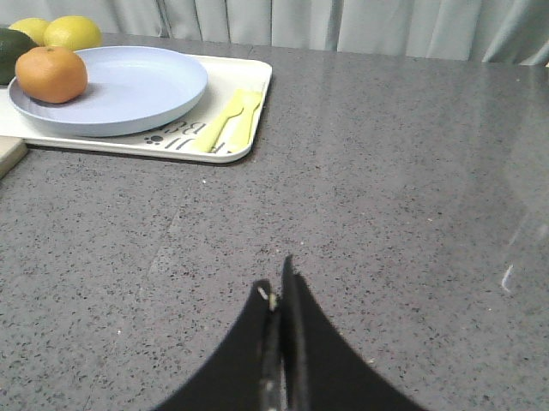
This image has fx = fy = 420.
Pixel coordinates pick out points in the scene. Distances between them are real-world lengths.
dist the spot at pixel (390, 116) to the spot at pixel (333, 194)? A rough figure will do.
Taking depth into account, the spot at pixel (390, 116) and the spot at pixel (333, 194) are 19 centimetres apart.
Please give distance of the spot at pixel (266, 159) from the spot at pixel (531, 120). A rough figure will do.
The spot at pixel (266, 159) and the spot at pixel (531, 120) are 35 centimetres apart.
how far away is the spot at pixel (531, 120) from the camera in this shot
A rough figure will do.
The camera sees the spot at pixel (531, 120) at a depth of 54 centimetres.
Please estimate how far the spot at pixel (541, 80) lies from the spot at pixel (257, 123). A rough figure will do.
The segment joining the spot at pixel (541, 80) and the spot at pixel (257, 123) has a length of 46 centimetres.
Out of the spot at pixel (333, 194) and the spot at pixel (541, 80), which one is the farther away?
Looking at the spot at pixel (333, 194) and the spot at pixel (541, 80), the one further back is the spot at pixel (541, 80).
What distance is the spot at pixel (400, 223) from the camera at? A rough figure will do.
From the lens, the spot at pixel (400, 223) is about 37 centimetres away.
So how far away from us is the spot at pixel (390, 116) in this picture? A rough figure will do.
In this image, the depth of the spot at pixel (390, 116) is roughly 54 centimetres.
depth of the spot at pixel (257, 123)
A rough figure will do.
The z-distance from the camera to the spot at pixel (257, 123) is 49 centimetres.
